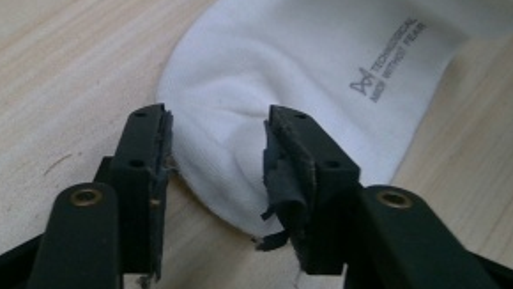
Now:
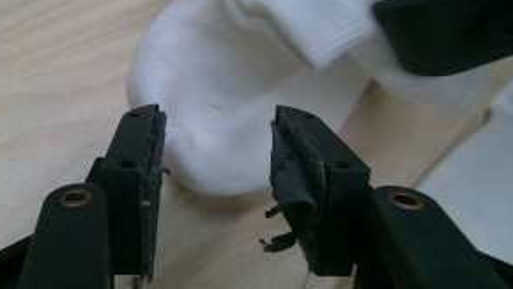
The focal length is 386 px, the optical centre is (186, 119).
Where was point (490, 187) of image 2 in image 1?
[338, 68]
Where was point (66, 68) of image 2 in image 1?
out of view
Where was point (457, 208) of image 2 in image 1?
[300, 91]
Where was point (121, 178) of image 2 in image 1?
on the gripper
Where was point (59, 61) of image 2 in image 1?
out of view
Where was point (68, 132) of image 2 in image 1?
out of view
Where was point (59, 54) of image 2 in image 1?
out of view
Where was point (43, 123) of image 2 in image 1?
out of view
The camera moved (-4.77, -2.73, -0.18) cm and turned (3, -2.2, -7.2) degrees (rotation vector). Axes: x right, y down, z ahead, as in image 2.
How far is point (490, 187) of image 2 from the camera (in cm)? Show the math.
Match in image 1: (338, 68)
Lens distortion: small
Corrected for the turn = (338, 68) rotated by (-3, 2.2, 7.2) degrees = (359, 108)
Shift in x = 359 - 490 = -131 px
Pixels from centre = 359 - 186 = 173 px
Depth = (focal length * move right - pixels from centre * move ahead) / shift = (386 * (-4.77) - 173 * (-0.18)) / (-131) = (-1841.22 - (-31.14)) / (-131) = -1810.08 / (-131) = 13.8 cm
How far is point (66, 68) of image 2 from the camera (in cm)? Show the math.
Match in image 1: out of view, so can't triangulate
Depth by eye ≈ 13.9 cm
